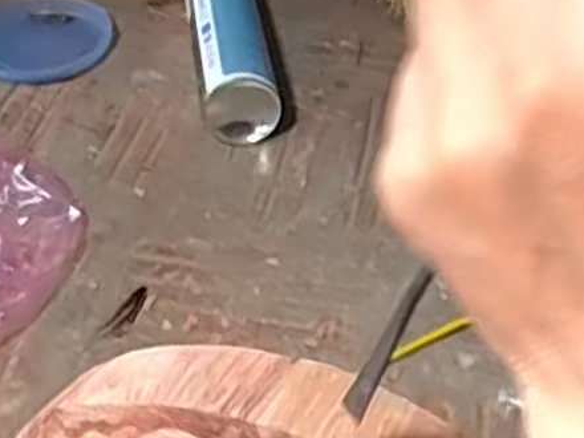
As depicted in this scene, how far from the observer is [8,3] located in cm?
96.1

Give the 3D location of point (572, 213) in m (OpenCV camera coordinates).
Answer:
(0.047, -0.001, 0.161)

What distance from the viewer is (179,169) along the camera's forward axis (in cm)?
77.4

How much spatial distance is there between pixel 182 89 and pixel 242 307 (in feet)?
0.855

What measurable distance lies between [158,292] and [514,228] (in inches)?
20.88

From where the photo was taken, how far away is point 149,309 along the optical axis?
2.185 ft

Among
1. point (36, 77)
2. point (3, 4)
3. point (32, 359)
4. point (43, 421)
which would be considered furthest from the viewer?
point (3, 4)

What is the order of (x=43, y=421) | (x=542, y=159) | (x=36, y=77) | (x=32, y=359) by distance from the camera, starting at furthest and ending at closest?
1. (x=36, y=77)
2. (x=32, y=359)
3. (x=43, y=421)
4. (x=542, y=159)

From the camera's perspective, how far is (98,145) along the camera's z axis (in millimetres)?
802

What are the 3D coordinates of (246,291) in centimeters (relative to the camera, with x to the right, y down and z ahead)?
(-3.2, 5.0, 67.5)

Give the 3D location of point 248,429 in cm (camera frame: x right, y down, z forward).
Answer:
(-1.2, 6.1, 28.4)

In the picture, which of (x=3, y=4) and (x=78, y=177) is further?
(x=3, y=4)

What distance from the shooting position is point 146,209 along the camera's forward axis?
28.88 inches

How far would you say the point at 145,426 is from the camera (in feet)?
0.997

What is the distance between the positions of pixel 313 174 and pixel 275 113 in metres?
0.060

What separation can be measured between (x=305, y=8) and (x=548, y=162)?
32.20 inches

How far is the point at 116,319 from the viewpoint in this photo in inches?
25.95

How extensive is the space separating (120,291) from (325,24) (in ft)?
1.240

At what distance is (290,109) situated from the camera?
818 mm

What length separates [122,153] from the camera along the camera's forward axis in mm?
793

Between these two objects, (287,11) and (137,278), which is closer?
(137,278)

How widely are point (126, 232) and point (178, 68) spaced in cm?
21.3

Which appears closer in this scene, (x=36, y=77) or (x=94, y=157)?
(x=94, y=157)
